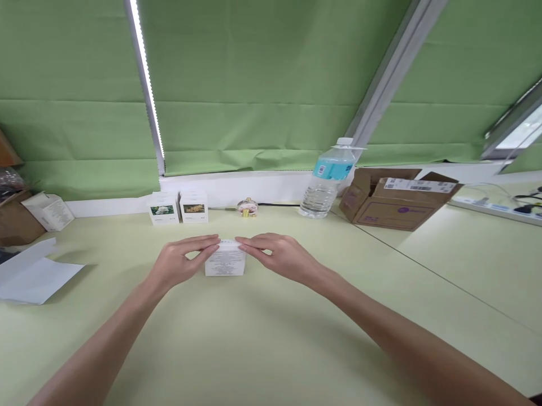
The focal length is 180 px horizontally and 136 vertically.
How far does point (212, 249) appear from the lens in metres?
0.292

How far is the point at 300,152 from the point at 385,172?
11.19 inches

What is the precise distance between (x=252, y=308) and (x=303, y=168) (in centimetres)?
70.8

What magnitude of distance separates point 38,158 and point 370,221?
39.73 inches

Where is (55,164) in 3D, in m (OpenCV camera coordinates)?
(-0.597, -0.145, 0.342)

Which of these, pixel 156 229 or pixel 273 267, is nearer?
pixel 273 267

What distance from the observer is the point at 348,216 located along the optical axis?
2.214ft

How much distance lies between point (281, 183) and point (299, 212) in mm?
147

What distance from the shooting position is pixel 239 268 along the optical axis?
0.359 metres

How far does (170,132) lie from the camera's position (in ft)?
1.644

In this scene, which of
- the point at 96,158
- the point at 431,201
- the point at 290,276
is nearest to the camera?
the point at 290,276

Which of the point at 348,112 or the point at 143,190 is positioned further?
the point at 348,112

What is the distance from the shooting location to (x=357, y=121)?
717mm

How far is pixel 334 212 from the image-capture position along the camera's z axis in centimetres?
71.5

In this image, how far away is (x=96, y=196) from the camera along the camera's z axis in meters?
0.397

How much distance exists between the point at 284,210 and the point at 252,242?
38.5cm

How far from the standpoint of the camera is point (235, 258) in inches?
13.22

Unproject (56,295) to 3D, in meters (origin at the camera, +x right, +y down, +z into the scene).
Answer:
(-0.380, 0.227, 0.226)

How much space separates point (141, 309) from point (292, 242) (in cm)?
25.0

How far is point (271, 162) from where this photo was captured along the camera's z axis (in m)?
0.704

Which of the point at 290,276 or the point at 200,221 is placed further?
the point at 200,221

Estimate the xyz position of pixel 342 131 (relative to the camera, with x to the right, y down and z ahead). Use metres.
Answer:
(0.255, -0.356, 0.769)

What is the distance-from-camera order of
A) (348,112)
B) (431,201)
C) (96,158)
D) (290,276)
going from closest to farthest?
(290,276), (96,158), (431,201), (348,112)
